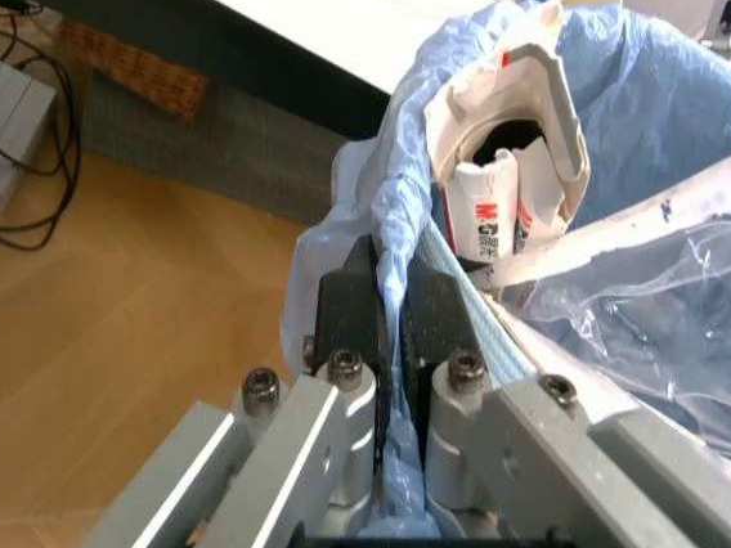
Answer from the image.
(1) The spot at pixel column 26, row 152 is how far from the camera in meters?
Solution: 0.830 metres
(2) Distance of the spot at pixel column 255, row 323 from the lens in meters?
Solution: 1.041 metres
(3) Distance of the spot at pixel column 116, row 171 from the lens in meters?
Solution: 0.976 metres
(4) The spot at pixel column 258, row 121 or the spot at pixel column 198, row 63: which one is farther away from the camera?
Solution: the spot at pixel column 258, row 121
(5) How far back from the lens is the spot at pixel column 219, row 293 in meters?
Solution: 1.014 metres
(6) How far is the spot at pixel column 236, row 293 from where the picture was taken in meters?
Solution: 1.041 metres
